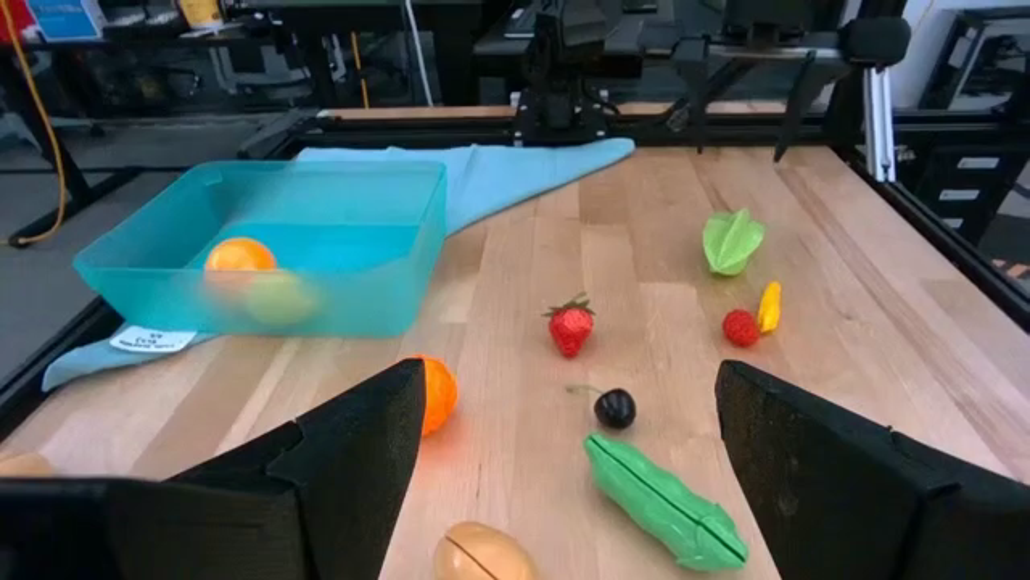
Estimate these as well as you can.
Input: Which way, left or right, should the pea pod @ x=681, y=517 be dragged across the image to reach the orange ball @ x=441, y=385?
Options: right | left
Output: left
Input: If you use the pea pod as a reference, is the tan potato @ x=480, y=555 on the left or the right in the photo?
Options: left | right
Output: left
Input: Is the strawberry @ x=570, y=324 too big across to fit between gripper fingers set to 2 centimetres?
Options: Yes | No
Output: Yes
Input: in the photo, does the orange ball have to go down or up to get to the tan potato?
Options: up | down
Output: down
Input: The pea pod stays where it is. Does the strawberry @ x=570, y=324 need to move up or down in the image to get there?
Options: up | down
Output: down
Input: To reach where the pea pod sits, must the strawberry @ x=570, y=324 move closer to the camera or farther from the camera?
Options: farther | closer
Output: closer
Input: The tan potato is fixed in place. Closer to the camera or farther from it: which way does the strawberry @ x=570, y=324 have to go to reach it?
Options: farther | closer
Output: closer
